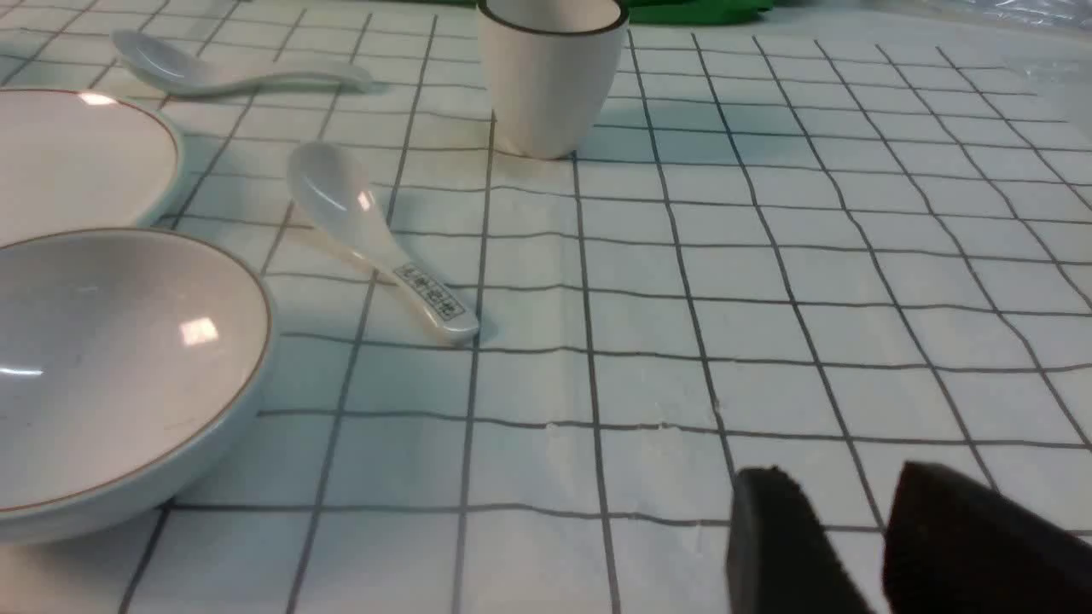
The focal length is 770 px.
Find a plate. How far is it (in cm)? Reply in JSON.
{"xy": [77, 153], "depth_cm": 38.7}
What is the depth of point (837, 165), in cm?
44.0
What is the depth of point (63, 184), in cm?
36.7
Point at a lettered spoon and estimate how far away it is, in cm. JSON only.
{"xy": [374, 239], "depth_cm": 34.9}
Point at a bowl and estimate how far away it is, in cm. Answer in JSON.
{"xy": [110, 366], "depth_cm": 29.0}
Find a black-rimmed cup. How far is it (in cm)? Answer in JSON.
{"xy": [549, 77], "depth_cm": 38.0}
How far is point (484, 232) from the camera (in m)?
0.37
